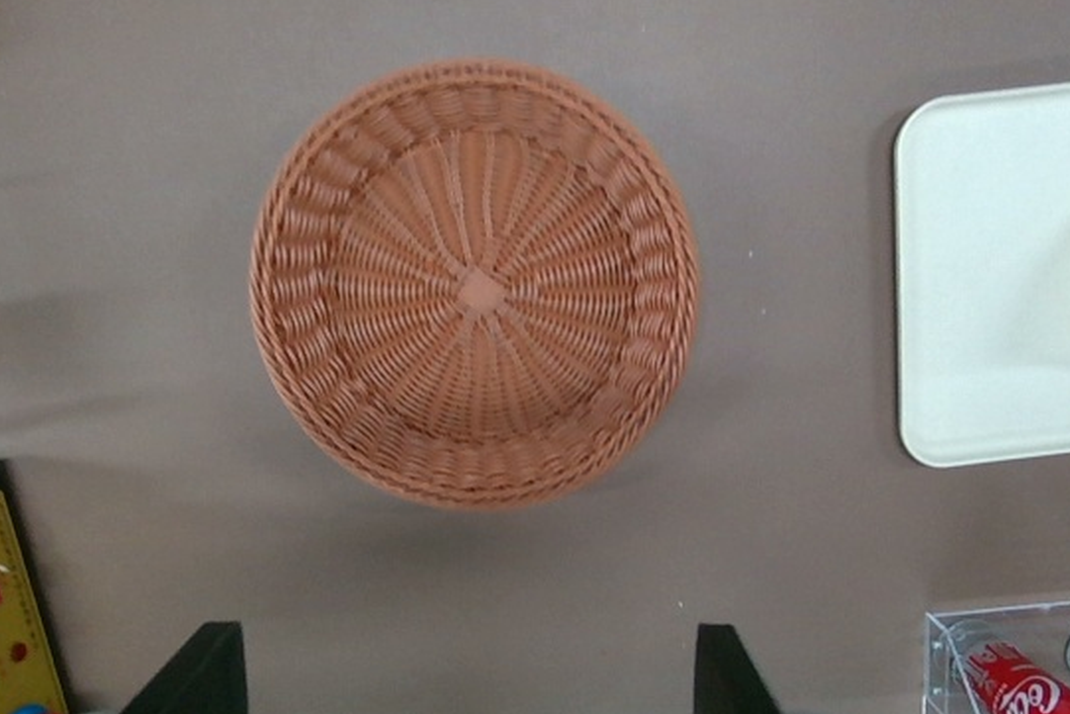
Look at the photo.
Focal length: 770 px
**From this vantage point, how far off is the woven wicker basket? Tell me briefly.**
541 mm, roughly.

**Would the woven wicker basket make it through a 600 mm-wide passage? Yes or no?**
Yes

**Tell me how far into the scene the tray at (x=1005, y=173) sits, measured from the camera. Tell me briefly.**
Depth: 538 mm.

